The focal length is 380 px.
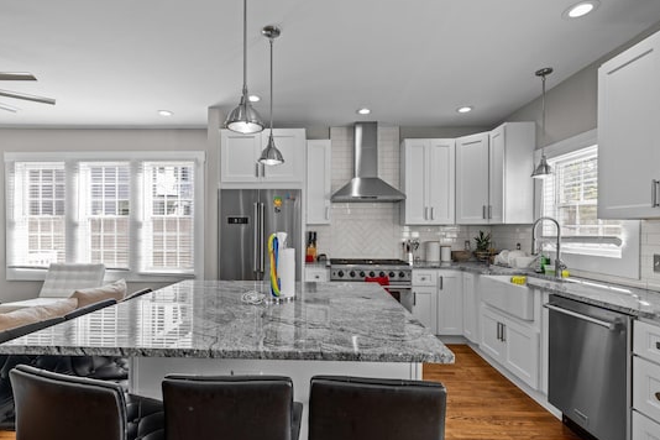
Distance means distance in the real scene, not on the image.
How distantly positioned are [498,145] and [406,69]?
5.00 ft

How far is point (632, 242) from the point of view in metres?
2.85

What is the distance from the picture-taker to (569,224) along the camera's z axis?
141 inches

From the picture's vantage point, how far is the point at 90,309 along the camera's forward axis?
5.94 feet

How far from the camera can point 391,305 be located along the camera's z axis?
1902 mm

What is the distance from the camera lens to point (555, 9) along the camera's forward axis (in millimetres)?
2463

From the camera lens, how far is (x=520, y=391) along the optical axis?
3181 millimetres

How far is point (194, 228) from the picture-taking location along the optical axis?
5088mm

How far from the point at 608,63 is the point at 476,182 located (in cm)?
201

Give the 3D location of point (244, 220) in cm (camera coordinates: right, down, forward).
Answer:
(-96, 1, 422)

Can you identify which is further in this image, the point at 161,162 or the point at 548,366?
the point at 161,162

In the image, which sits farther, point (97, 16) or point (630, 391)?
point (97, 16)

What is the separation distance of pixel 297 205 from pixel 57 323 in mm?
2882

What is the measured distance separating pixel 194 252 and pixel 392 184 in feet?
9.10

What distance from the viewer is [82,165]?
5.08 m

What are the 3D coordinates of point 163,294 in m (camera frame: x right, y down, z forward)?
(-0.98, 0.44, 2.19)

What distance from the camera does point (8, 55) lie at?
299cm

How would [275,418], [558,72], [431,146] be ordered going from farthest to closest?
1. [431,146]
2. [558,72]
3. [275,418]

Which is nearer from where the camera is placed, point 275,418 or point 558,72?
point 275,418

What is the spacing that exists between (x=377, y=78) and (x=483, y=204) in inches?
76.6

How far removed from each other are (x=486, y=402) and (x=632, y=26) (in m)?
2.83

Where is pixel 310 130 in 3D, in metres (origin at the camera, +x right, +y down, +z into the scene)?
(-0.26, -1.17, 5.06)

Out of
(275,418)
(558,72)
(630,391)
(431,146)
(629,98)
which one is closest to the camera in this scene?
(275,418)
